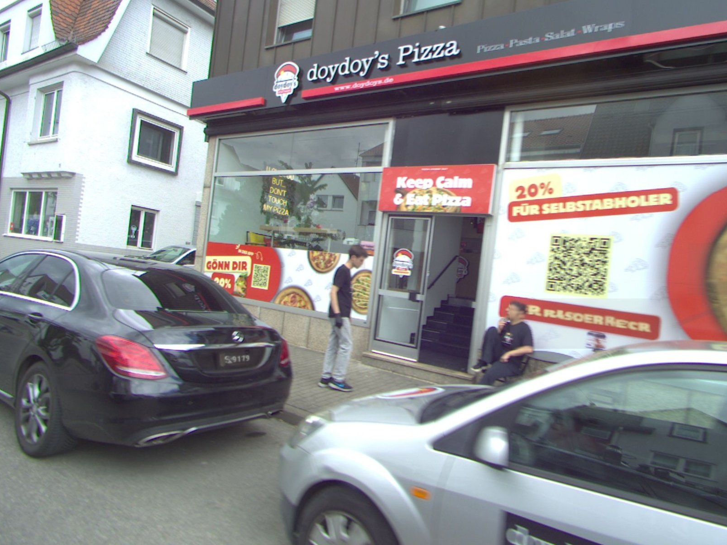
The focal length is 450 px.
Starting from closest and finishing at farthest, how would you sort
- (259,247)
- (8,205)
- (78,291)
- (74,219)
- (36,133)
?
1. (78,291)
2. (259,247)
3. (74,219)
4. (36,133)
5. (8,205)

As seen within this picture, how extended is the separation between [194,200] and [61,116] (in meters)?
4.21

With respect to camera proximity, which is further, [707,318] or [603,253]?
[603,253]

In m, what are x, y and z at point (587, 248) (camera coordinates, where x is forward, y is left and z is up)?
(5.26, -2.70, 0.28)

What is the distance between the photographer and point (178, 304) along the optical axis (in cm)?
388

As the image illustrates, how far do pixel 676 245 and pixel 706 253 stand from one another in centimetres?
30

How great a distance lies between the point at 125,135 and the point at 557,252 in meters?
13.4

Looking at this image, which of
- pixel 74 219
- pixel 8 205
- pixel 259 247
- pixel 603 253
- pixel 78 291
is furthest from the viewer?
pixel 8 205

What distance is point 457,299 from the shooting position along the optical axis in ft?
32.9

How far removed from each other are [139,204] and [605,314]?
13.9m

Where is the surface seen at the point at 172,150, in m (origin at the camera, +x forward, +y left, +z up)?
(15.42, 6.29, 3.89)

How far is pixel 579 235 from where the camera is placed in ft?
17.7

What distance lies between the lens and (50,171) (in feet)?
44.5

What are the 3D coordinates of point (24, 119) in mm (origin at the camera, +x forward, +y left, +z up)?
(15498, 10975, 4775)

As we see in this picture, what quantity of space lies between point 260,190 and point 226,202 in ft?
2.88

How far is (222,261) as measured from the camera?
30.3ft

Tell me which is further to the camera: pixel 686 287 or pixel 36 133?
pixel 36 133

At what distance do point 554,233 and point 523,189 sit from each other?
0.71 meters

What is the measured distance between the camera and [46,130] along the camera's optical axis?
14.7 metres

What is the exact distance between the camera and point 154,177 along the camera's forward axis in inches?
587

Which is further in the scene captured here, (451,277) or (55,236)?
(55,236)

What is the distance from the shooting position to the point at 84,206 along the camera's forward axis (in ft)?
44.0

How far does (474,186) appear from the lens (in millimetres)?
6066
